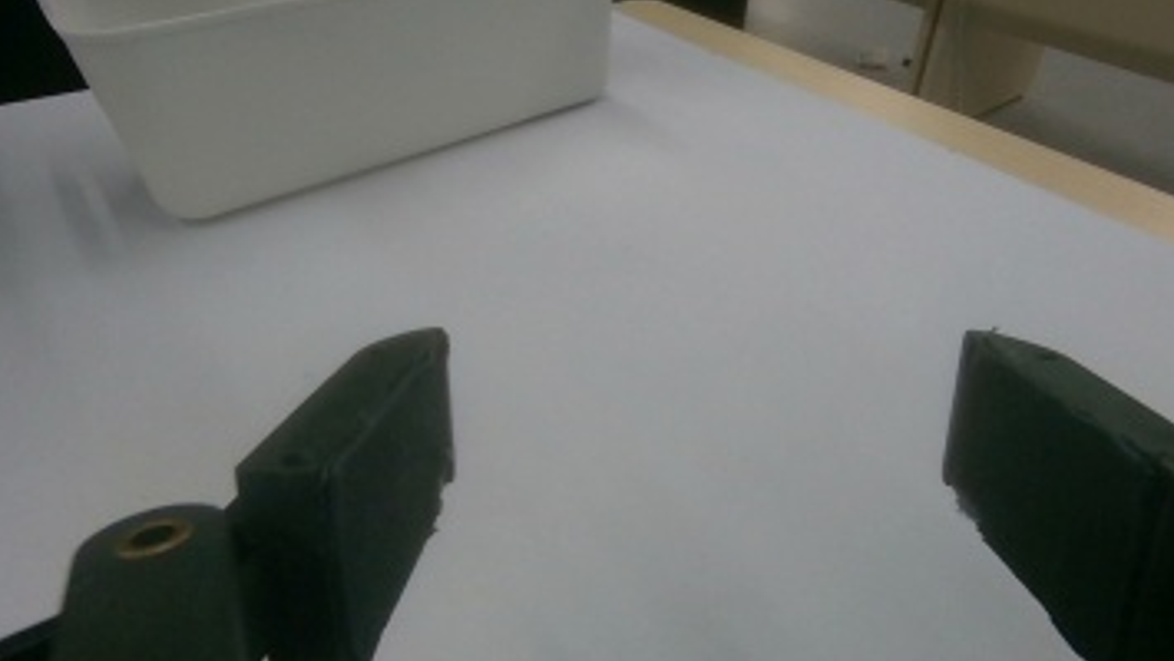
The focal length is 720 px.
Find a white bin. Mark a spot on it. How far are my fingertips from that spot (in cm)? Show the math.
Where the fingertips would meet: pixel (691, 365), depth ~ 11.2 cm
White bin: pixel (295, 64), depth ~ 33.0 cm
Forward = object depth - fingertip depth = 33.0 - 11.2 = 21.8 cm
Right of the fingertips ~ -16.5 cm
Down from the fingertips ~ -12.6 cm
Total distance = sqrt(forward**2 + right**2 + down**2) = sqrt(21.8**2 + (-16.5)**2 + (-12.6)**2) = 30.1 cm
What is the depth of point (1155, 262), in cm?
33.1
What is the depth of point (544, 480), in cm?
23.6
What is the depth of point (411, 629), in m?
0.20
